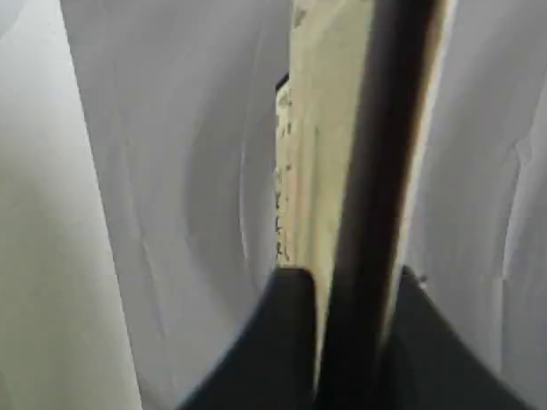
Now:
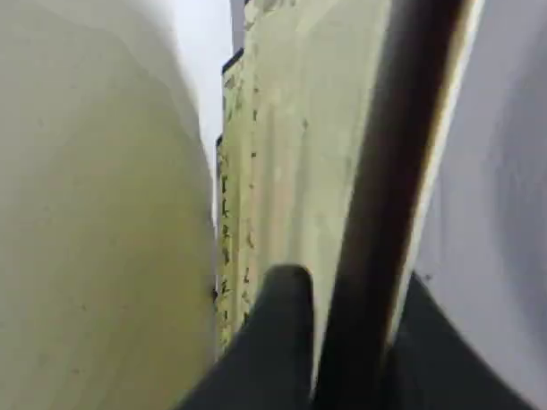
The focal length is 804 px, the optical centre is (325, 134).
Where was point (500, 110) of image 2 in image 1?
[416, 195]
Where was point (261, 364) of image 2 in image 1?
on the gripper
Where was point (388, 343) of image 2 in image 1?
on the gripper
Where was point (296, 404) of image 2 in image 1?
on the gripper
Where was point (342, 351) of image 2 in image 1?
on the gripper
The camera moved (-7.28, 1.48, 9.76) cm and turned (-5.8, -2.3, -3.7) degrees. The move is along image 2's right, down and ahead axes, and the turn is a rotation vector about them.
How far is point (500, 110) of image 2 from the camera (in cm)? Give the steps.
Same point in image 1: (416, 195)
Lens distortion: small
Without the rotation = (416, 195) rotated by (5.8, 2.3, 3.7) degrees = (447, 120)
Parallax in x = 447 - 500 = -53 px
Pixels from centre = 447 - 325 = 122 px
Depth = (focal length × move right - pixels from centre × move ahead) / parallax = (804 × (-7.28) - 122 × 9.76) / (-53) = (-5853.12 - 1190.72) / (-53) = -7043.84 / (-53) = 132.9 cm
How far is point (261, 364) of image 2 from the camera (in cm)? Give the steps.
Same point in image 1: it moves with the camera, so can't triangulate
Depth ≈ 8.7 cm
